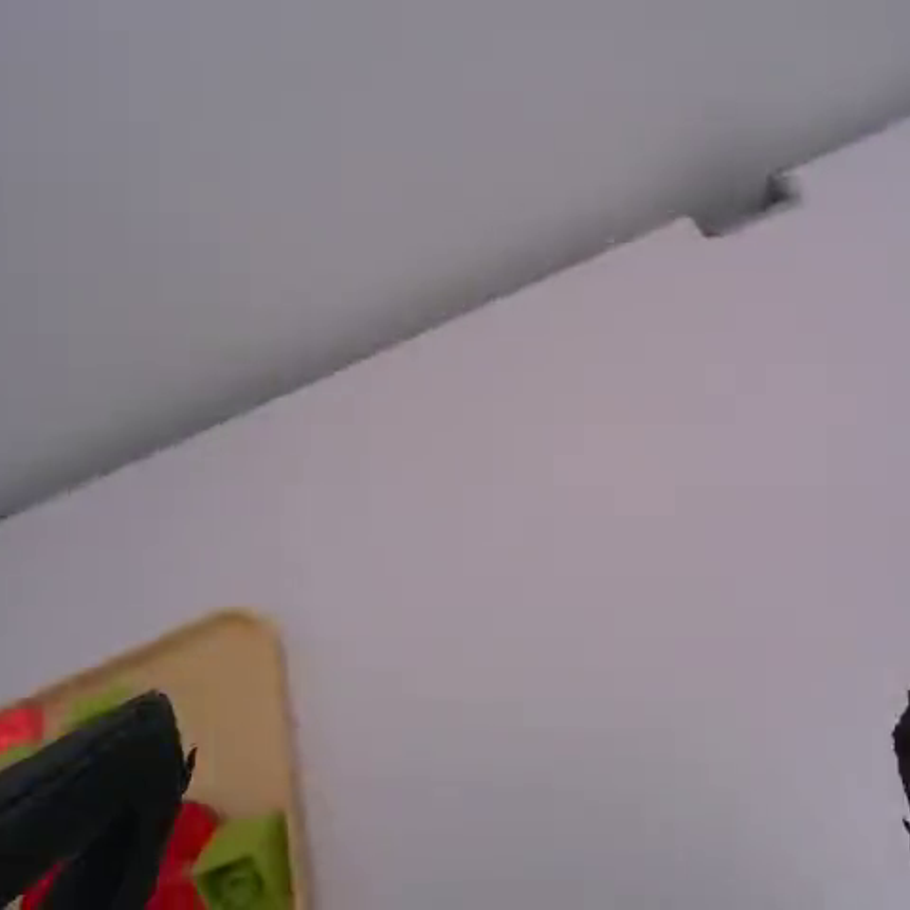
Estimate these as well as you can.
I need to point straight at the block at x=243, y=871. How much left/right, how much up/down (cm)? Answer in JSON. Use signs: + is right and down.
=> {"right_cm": -13.0, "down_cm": 22.9}
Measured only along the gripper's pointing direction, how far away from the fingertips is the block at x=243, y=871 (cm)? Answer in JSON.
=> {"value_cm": 13.9}
